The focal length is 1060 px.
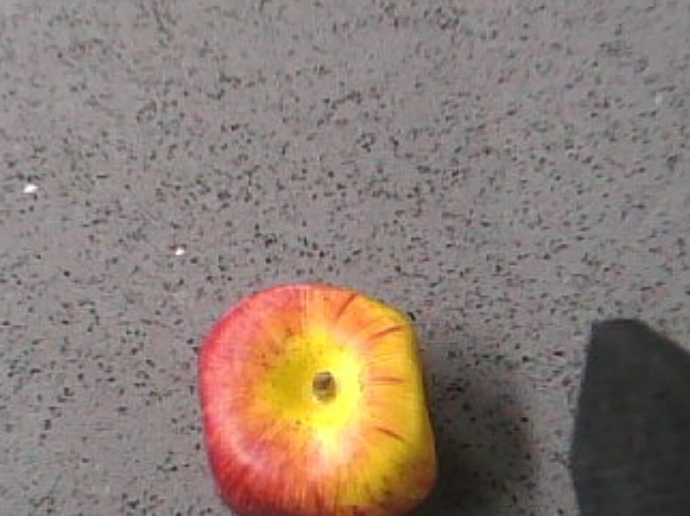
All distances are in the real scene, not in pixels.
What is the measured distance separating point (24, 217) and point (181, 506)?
0.400ft

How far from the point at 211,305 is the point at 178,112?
0.268 feet

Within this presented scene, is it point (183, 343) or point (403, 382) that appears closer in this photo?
point (403, 382)

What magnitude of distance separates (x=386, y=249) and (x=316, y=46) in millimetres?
93

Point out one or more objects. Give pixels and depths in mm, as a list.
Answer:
- apple (318,414): 293 mm

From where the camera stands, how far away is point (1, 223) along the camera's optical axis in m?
0.385

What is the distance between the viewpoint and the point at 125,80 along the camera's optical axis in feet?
1.351

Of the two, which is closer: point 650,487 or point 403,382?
point 650,487

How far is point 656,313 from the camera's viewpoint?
1.229 feet

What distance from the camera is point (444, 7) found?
0.428 m

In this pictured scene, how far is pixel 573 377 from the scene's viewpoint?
1.198ft

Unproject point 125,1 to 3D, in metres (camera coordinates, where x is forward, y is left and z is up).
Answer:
(0.429, 0.091, 0.107)

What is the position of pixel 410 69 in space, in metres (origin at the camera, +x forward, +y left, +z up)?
(0.414, -0.026, 0.074)

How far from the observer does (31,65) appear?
41.5cm

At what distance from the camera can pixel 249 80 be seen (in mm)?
412

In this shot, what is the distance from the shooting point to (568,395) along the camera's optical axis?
1.187 ft

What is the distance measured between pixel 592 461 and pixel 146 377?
261 mm

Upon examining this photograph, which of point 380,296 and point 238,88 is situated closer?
point 380,296
